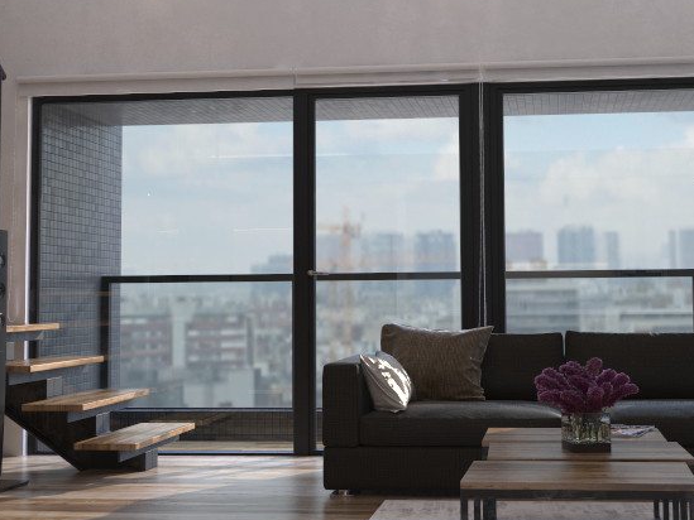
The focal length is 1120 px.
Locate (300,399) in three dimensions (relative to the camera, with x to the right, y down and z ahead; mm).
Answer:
(-254, 771, 6272)

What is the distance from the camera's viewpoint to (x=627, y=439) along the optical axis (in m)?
3.93

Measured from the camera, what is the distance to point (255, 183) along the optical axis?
638 centimetres

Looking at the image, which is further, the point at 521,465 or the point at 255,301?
the point at 255,301

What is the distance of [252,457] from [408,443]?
5.23ft

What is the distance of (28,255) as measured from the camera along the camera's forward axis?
6565 millimetres

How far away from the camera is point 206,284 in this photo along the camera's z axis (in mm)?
6408

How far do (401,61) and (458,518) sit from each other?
278 centimetres

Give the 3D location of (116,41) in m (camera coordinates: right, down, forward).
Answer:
(-1.31, -1.25, 6.48)

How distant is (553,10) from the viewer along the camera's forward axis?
238 inches

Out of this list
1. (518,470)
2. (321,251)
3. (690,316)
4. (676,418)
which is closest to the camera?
(518,470)

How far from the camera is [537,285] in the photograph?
6085mm

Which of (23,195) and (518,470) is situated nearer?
(518,470)

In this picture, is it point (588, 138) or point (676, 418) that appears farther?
point (588, 138)

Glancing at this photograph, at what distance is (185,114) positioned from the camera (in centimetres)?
646

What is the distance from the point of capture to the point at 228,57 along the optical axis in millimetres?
6360

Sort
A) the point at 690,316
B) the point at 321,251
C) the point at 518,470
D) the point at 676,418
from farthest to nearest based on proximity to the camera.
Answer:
1. the point at 321,251
2. the point at 690,316
3. the point at 676,418
4. the point at 518,470

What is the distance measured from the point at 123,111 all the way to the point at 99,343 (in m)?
1.33

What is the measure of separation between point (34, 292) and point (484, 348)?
2.69 meters

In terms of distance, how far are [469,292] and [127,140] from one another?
7.05 ft

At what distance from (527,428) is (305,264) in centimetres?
227

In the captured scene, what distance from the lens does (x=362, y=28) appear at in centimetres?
623

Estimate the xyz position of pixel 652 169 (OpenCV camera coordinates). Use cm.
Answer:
(167, -49, 599)
